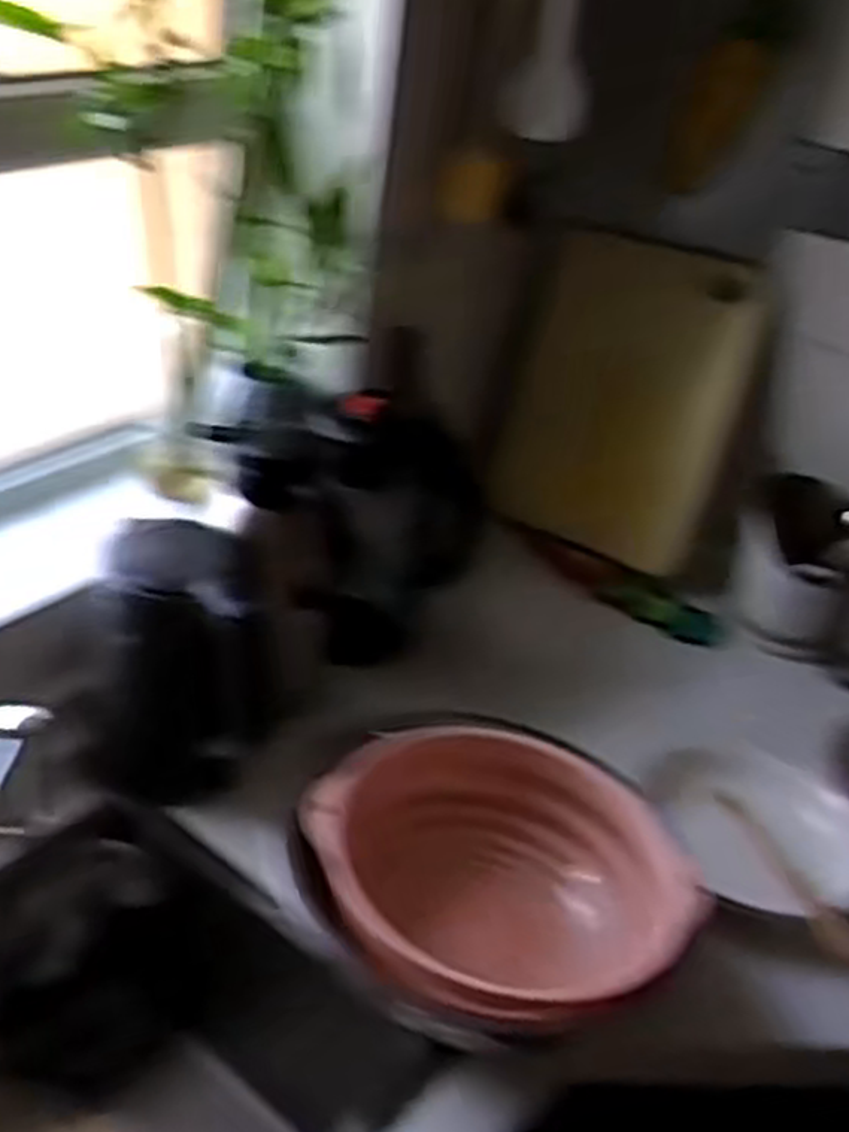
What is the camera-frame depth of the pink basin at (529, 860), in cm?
89.7
